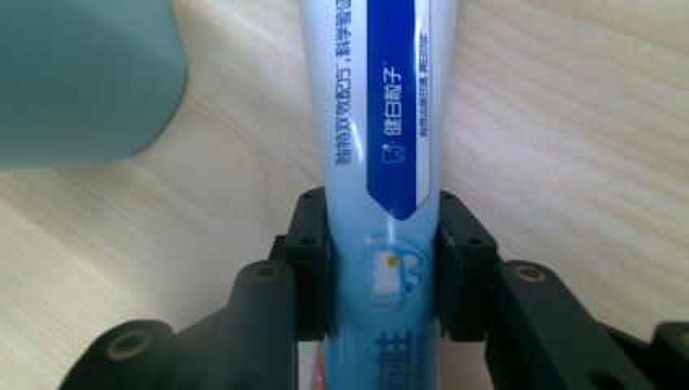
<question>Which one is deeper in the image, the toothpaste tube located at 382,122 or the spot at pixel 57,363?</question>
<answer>The spot at pixel 57,363.</answer>
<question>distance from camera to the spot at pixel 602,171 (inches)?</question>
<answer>4.0 inches.</answer>
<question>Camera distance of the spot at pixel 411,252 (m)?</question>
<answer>0.067 metres.</answer>
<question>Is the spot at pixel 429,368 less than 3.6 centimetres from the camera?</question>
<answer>No.</answer>
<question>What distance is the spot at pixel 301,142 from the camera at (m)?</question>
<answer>0.115 metres.</answer>
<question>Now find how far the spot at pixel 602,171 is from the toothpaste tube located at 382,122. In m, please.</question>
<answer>0.077 metres.</answer>
